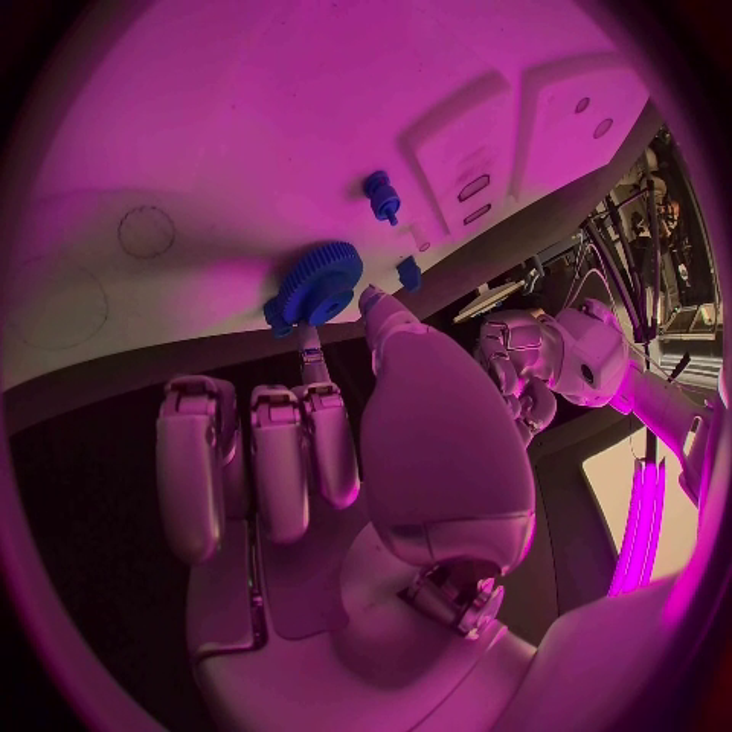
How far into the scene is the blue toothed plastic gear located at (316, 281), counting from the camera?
119 mm.
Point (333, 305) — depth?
132 mm.
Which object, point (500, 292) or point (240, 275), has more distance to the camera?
Point (500, 292).
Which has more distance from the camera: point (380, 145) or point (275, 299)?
Point (275, 299).
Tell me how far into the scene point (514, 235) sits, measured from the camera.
226 mm.
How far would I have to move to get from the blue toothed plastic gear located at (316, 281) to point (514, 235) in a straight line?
293 mm.
